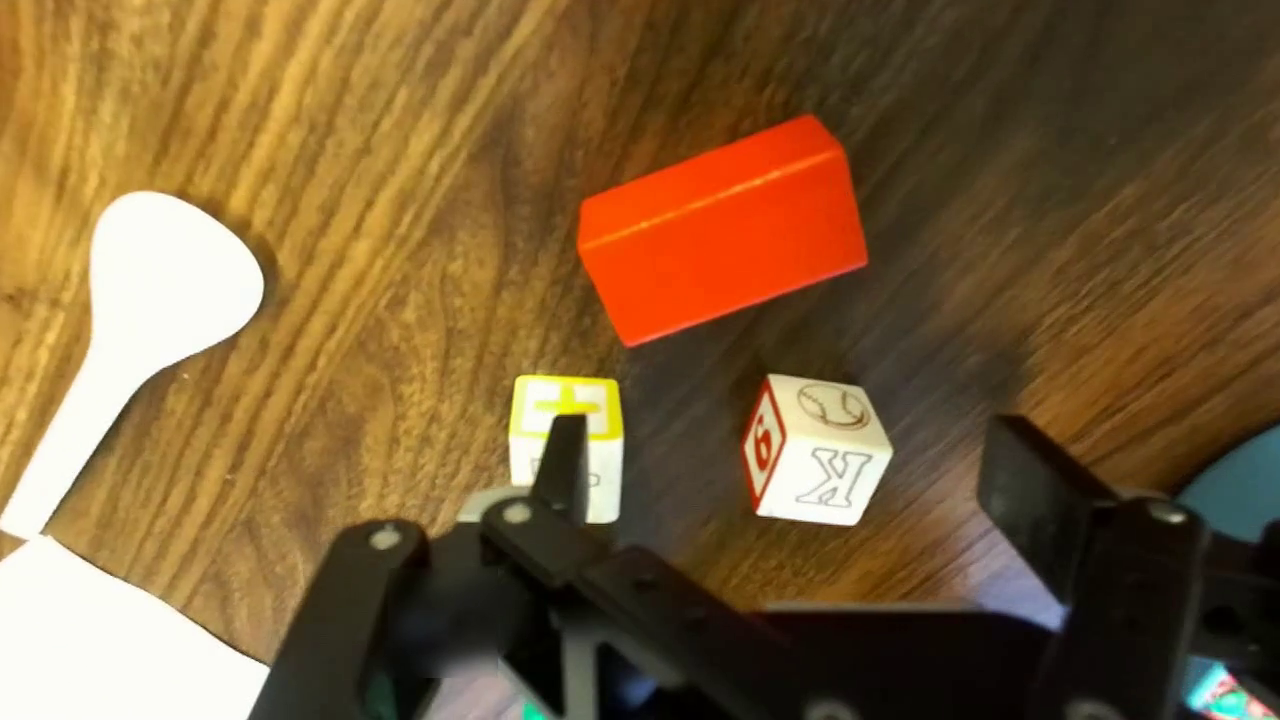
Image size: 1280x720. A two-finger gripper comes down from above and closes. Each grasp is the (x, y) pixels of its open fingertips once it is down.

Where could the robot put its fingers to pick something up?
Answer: [[44, 321], [184, 409]]

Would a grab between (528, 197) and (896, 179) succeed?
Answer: Yes

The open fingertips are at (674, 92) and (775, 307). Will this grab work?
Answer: Yes

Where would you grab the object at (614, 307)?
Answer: [[671, 95], [746, 316]]

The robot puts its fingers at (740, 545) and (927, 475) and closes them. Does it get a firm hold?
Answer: No

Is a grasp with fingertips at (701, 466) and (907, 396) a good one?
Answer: Yes

